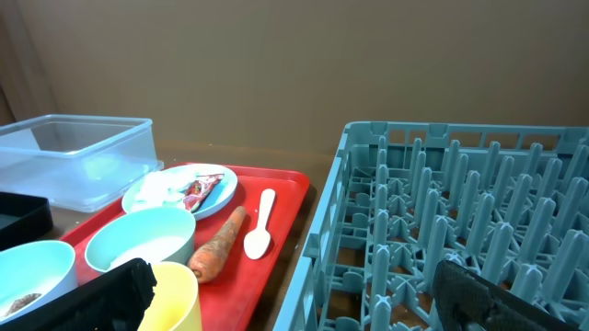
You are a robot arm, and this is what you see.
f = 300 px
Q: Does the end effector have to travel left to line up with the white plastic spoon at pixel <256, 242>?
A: Yes
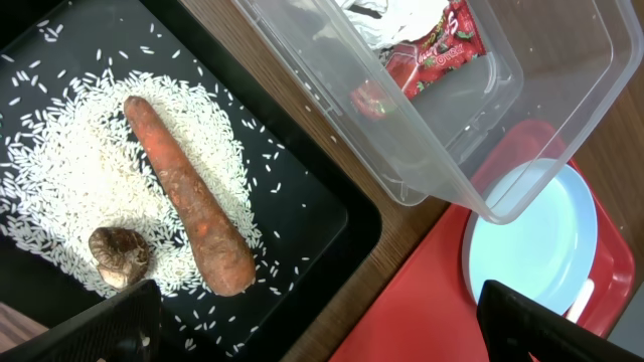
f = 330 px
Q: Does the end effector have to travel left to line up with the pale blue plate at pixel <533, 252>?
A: No
